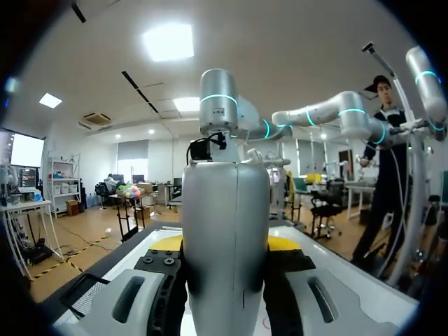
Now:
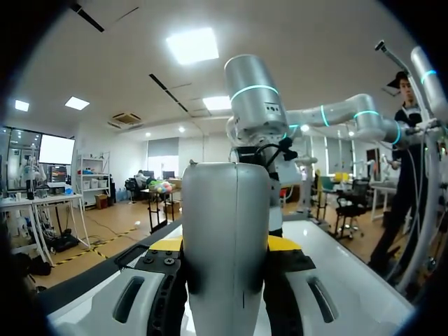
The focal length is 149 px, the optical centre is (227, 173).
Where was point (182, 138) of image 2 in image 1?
[151, 141]
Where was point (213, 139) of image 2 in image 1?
[183, 142]
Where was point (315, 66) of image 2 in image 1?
[291, 68]
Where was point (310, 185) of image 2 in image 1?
[283, 187]
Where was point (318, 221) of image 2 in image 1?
[294, 222]
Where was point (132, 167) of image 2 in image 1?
[102, 171]
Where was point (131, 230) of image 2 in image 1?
[102, 238]
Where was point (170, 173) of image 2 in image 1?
[139, 177]
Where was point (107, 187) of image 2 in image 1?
[77, 192]
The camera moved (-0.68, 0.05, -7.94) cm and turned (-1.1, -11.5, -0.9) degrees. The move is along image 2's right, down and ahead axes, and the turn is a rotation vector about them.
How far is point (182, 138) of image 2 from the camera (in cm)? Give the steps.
In image 1: (151, 141)
Lens distortion: too large to triangulate
Estimated depth ~ 507.9 cm
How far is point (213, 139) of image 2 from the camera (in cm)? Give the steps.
In image 1: (183, 142)
Lens distortion: small
Corrected for the turn = (183, 142) rotated by (1.1, 11.5, 0.9) degrees = (214, 140)
Parallax in x = 214 - 213 = 1 px, too small to triangulate
Estimated depth ~ 496.3 cm
